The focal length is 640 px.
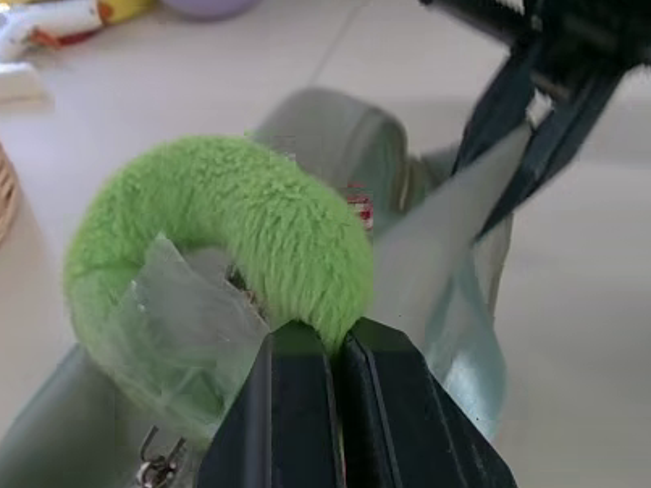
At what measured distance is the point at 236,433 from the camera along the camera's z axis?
0.217ft

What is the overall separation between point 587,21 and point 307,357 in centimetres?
17.4

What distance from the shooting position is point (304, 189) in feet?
0.348

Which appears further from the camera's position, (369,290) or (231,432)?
(369,290)

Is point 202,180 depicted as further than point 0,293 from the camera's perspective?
No

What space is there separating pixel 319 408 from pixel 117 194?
6.5cm

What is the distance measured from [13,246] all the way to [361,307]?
0.364 m

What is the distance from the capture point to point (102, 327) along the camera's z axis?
113mm

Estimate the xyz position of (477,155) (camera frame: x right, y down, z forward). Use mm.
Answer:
(49, -28, 213)

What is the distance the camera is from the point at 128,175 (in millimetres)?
117

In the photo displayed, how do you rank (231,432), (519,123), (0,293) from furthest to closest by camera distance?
(0,293)
(519,123)
(231,432)

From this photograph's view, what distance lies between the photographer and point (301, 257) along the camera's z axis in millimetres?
98

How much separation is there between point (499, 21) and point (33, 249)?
0.304m

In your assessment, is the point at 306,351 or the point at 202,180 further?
the point at 202,180

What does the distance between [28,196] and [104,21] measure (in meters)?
0.264

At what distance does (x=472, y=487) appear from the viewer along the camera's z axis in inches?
2.46

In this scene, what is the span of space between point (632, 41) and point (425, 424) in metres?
0.179

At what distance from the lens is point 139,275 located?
11.4 cm

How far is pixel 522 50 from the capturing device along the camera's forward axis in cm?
22.7

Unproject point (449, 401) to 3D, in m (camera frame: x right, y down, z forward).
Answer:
(0.014, 0.018, 0.073)

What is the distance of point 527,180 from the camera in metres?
0.200

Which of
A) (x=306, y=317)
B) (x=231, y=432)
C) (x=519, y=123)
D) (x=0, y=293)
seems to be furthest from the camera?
(x=0, y=293)

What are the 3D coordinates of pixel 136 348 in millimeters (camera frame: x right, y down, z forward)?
(-35, 19, 113)
